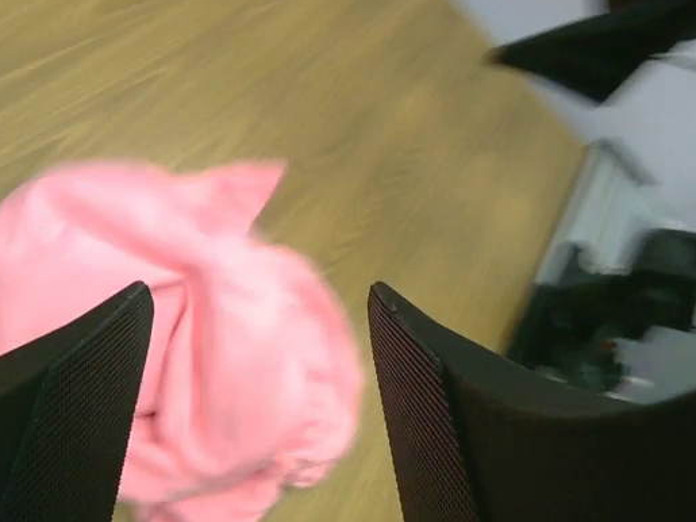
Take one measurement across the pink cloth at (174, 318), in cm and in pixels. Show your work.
Actual size ≈ 27.7 cm
Opposite edges: (15, 192), (344, 452)
Apparent size = √((344 − 15)² + (452 − 192)²) = 419 px
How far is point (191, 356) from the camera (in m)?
0.312
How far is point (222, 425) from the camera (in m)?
0.294
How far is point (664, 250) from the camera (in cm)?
46.3
